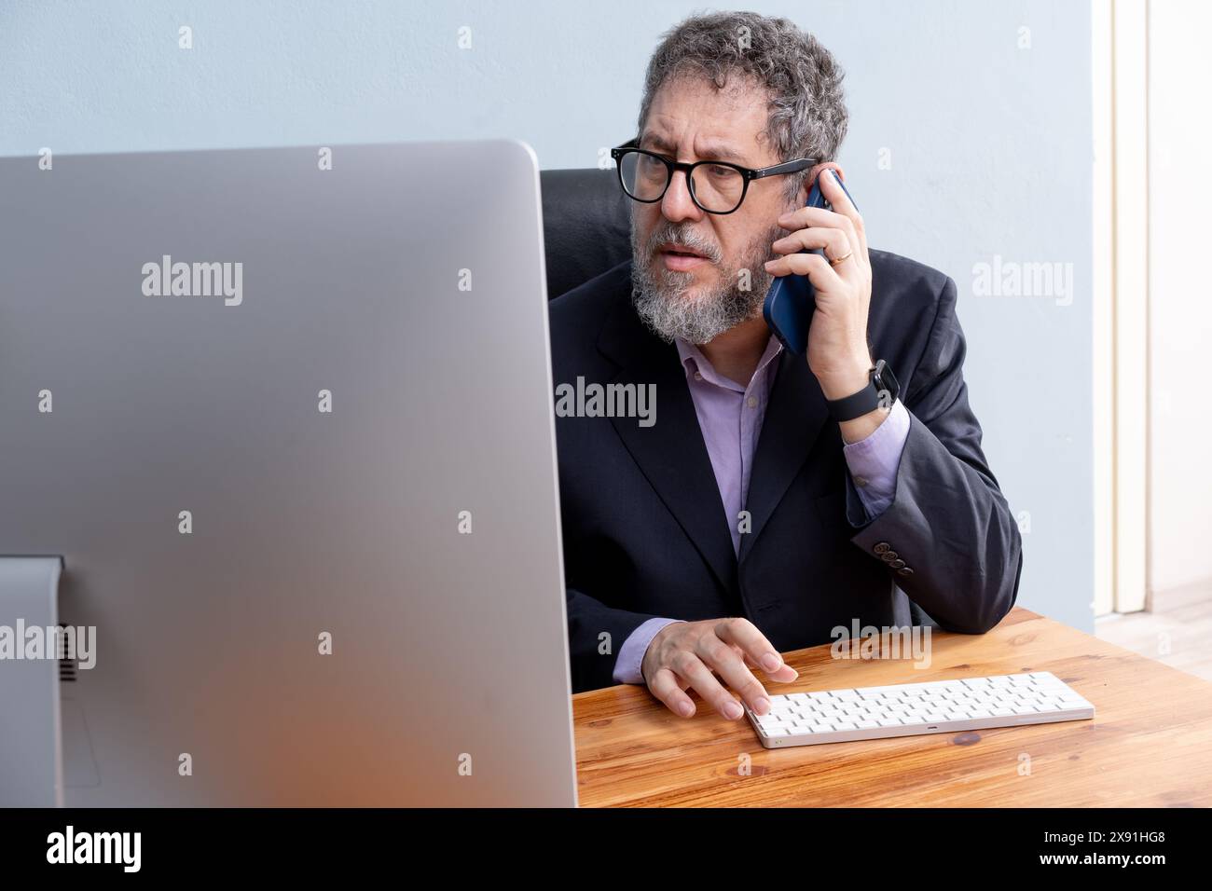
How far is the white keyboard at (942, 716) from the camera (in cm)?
88.9
